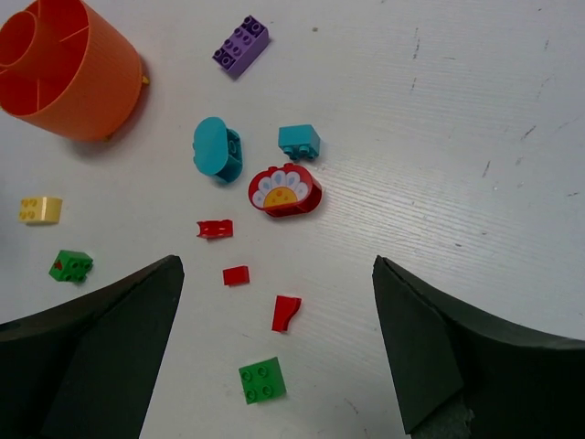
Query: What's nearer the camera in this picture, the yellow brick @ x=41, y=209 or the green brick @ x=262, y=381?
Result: green brick
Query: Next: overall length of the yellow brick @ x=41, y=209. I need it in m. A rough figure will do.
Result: 0.05
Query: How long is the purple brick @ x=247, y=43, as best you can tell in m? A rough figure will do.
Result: 0.06
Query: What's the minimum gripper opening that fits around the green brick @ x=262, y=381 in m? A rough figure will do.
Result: 0.04
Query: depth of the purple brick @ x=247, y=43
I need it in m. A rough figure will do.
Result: 0.38
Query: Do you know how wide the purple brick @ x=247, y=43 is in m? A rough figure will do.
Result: 0.04
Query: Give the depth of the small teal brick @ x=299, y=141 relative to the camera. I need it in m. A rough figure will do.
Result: 0.33
